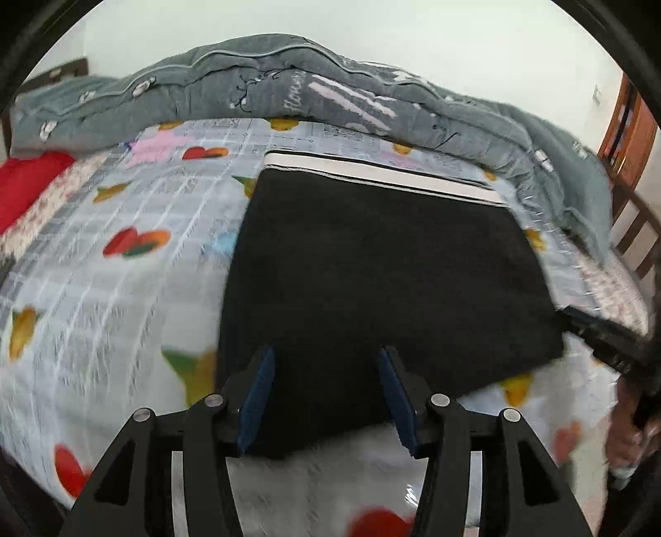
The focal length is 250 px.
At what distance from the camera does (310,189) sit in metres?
0.225

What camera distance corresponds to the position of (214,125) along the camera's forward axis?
38.7cm

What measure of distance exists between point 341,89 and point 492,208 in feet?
1.134

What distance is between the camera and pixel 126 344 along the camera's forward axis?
13.7 centimetres

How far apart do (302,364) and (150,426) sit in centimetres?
9.5

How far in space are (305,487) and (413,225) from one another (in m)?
0.222

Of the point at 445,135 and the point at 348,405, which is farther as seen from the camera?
the point at 445,135

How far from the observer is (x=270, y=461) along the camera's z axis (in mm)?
120

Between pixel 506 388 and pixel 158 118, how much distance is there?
0.722 metres

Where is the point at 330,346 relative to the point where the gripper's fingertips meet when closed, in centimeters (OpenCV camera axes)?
(0.3, 0.1, 1.8)

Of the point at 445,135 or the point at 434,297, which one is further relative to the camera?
the point at 445,135

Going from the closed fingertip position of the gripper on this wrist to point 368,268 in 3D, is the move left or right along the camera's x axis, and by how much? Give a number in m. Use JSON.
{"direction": "right", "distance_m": 0.030}

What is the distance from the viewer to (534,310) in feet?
0.587

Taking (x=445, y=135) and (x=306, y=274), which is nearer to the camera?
(x=306, y=274)

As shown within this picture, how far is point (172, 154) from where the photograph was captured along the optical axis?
0.333 metres

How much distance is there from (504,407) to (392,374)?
0.152m

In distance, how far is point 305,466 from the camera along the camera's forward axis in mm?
122

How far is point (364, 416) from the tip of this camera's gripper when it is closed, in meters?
0.049

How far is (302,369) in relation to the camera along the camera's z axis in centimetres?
14.0

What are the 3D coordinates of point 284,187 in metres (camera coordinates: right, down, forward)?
(-0.040, -0.093, 0.223)

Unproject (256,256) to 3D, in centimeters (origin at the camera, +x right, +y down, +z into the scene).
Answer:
(-5.2, -2.2, 18.1)

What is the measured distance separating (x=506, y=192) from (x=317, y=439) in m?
0.642

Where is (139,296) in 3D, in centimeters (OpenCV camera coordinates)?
(-15.0, 0.8, 16.3)

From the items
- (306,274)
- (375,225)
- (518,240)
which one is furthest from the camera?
(518,240)

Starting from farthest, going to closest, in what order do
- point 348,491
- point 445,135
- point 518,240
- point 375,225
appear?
1. point 445,135
2. point 518,240
3. point 375,225
4. point 348,491

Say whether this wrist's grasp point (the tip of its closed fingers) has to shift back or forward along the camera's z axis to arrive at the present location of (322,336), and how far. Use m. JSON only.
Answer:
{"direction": "forward", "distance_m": 0.021}

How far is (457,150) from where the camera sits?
0.451 meters
